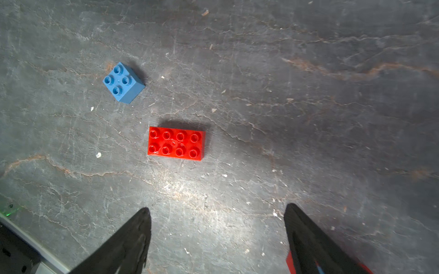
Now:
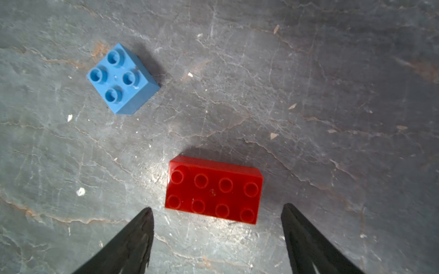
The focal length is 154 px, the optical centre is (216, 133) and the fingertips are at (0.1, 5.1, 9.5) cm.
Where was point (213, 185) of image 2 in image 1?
[173, 137]
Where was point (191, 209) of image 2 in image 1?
[161, 153]
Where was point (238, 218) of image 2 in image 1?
[188, 156]
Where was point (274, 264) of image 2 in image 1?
[220, 194]
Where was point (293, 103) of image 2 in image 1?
[223, 89]
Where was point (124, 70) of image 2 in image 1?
[123, 76]
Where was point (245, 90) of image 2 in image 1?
[195, 84]
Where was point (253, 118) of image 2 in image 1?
[201, 100]
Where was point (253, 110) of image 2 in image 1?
[201, 95]
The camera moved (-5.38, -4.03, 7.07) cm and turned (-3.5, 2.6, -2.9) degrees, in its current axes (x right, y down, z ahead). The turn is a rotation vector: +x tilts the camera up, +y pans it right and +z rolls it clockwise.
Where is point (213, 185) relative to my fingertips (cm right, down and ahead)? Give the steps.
Same point in image 1: (173, 137)
Lens distortion: small
With the camera's turn undone = (173, 137) rotated by (3.5, -2.6, 2.9) degrees = (165, 125)
Shift in y = 125 - 185 = -60 px
Pixels from centre = 125 - 133 = -8 px
Depth = (focal length × move down - pixels from centre × move ahead) / shift = (154 × (-4.03) - (-8) × 7.07) / (-60) = (-620.62 - (-56.56)) / (-60) = -564.06 / (-60) = 9.4 cm
Right of the camera ≈ -0.2 cm
Down from the camera ≈ 3.0 cm
From the fingertips = (right, down, depth) - fingertips = (-0.2, 3.0, 9.4) - (0.1, 5.1, 9.5) = (-0.3, -2.1, -0.1) cm
Between the fingers? no
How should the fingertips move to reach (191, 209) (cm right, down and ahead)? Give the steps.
Same point in image 1: (161, 153)
Lens distortion: small
With the camera's turn undone = (161, 153) rotated by (3.5, -2.6, 2.9) degrees = (153, 141)
Shift in y = 141 - 209 = -68 px
Pixels from centre = 141 - 133 = 8 px
Depth = (focal length × move down - pixels from centre × move ahead) / shift = (154 × (-4.03) - 8 × 7.07) / (-68) = (-620.62 - 56.56) / (-68) = -677.18 / (-68) = 10.0 cm
Right of the camera ≈ -1.6 cm
Down from the camera ≈ 4.6 cm
From the fingertips = (right, down, depth) - fingertips = (-1.6, 4.6, 10.0) - (0.1, 5.1, 9.5) = (-1.7, -0.5, 0.5) cm
Between the fingers? maybe
